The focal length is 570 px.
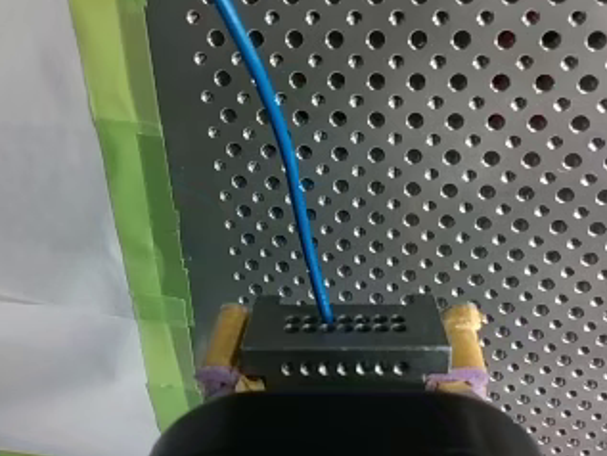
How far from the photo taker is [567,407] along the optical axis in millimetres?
380

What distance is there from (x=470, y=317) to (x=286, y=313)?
41mm

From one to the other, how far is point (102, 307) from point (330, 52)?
0.251 metres

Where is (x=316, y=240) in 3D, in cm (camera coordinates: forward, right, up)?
(35.3, 0.8, -0.8)

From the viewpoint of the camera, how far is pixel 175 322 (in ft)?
1.352

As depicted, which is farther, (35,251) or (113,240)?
(35,251)

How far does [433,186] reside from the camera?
1.025 ft

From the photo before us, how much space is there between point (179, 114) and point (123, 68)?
36 mm

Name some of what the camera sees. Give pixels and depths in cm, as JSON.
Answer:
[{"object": "connector", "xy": [343, 355], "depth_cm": 11.0}]

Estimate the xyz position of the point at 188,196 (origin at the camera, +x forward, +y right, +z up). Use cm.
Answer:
(35.0, -6.8, 1.9)

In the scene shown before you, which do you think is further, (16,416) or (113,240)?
(16,416)

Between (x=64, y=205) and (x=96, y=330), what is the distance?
0.107 m

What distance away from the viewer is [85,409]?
492 millimetres

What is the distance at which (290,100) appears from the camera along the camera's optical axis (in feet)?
0.994

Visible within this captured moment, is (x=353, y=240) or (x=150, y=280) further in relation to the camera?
(x=150, y=280)

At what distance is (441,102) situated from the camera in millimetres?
288

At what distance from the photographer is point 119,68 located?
314mm

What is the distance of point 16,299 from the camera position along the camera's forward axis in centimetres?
44.2
